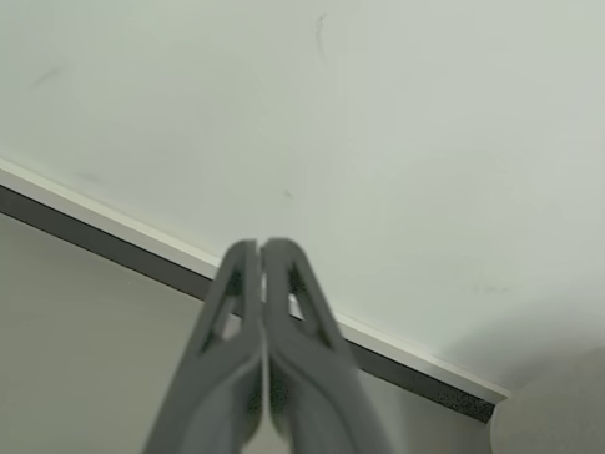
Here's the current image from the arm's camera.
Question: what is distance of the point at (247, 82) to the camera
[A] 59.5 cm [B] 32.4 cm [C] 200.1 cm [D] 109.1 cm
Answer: [A]

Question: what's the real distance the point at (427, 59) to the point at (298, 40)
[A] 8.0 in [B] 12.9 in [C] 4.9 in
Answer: [C]

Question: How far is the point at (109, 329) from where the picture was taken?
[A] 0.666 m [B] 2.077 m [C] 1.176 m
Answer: [A]

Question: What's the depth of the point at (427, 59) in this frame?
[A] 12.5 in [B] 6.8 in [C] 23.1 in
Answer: [C]

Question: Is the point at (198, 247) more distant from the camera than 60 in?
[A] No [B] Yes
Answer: [A]

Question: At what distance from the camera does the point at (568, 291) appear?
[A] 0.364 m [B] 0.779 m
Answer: [B]

